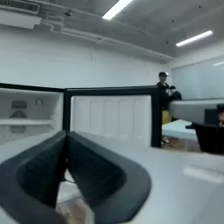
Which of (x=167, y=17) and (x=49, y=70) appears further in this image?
(x=167, y=17)

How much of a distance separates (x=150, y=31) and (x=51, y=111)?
16.194 ft

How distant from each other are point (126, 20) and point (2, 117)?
4.198 m

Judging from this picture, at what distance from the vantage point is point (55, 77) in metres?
2.876

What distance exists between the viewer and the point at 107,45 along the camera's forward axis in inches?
147.94

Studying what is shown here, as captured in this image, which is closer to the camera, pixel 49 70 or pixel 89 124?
pixel 89 124

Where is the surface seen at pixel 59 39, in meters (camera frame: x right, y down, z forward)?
(-1.228, -1.798, 2.774)

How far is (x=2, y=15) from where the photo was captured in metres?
1.426

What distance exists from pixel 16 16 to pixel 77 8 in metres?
1.616

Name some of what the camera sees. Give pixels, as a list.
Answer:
- shelf [19,122]

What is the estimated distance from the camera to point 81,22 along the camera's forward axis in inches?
109.38

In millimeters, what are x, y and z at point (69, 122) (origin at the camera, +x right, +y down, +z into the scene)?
(-189, 54, 598)

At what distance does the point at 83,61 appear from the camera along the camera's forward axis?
3.301m

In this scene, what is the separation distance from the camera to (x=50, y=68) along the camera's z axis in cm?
276.1

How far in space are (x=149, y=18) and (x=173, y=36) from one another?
1.874 m

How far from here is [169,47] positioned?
5.541 m

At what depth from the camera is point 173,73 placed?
5.987 meters

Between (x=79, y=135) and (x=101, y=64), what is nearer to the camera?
(x=79, y=135)
